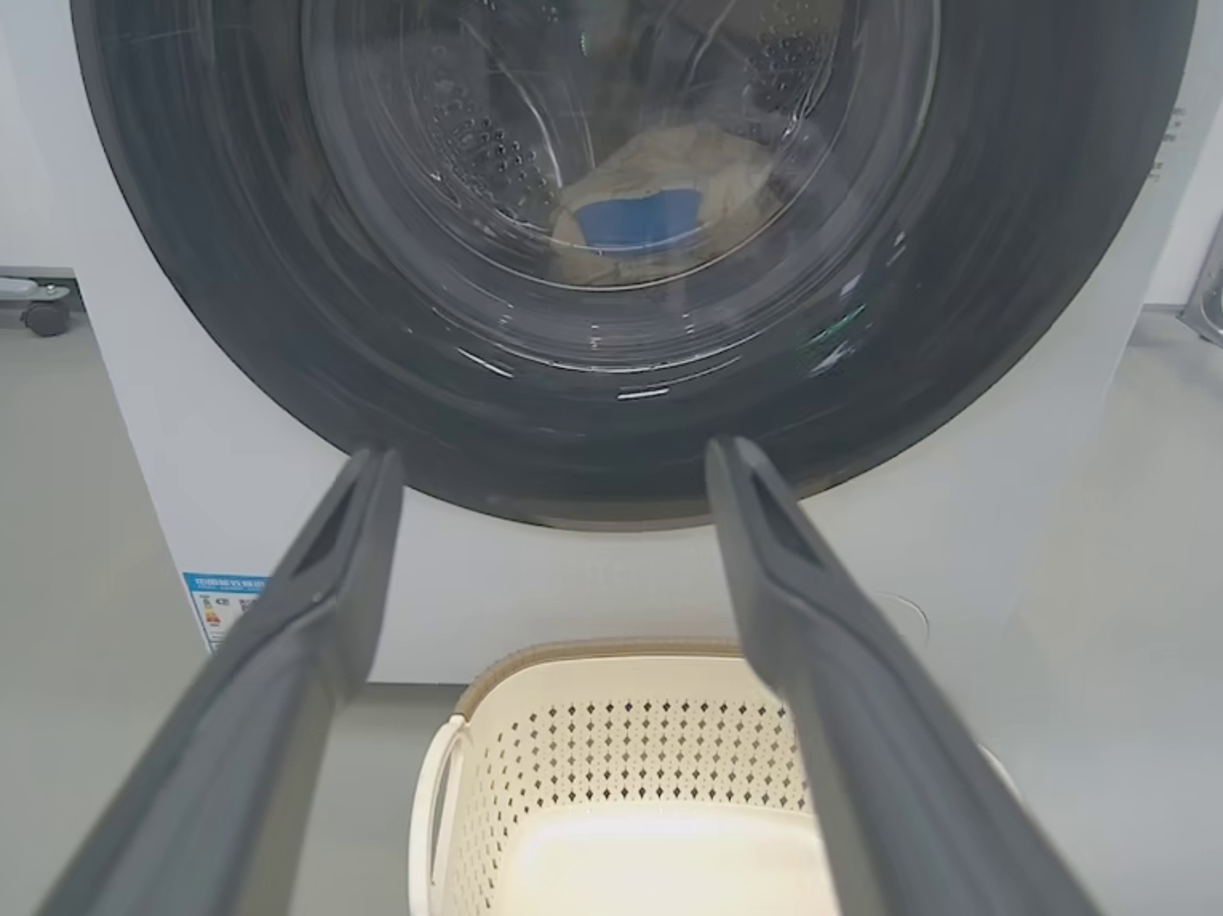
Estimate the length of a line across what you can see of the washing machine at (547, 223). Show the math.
Actual size: about 56.5 cm
Opposite edges: (66, 223), (1166, 223)
Size in the image = 1166 - 66 = 1100 px
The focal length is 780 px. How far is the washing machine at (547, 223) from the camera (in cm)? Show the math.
Depth = focal length * actual size / size in the image = 780 * 56.5 / 1100 = 40.1 cm
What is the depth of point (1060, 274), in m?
0.357
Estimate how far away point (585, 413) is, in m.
0.417
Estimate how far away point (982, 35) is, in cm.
32.9
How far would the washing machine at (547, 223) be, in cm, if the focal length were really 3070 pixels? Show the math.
Depth = focal length * actual size / size in the image = 3070 * 56.5 / 1100 = 157.7 cm
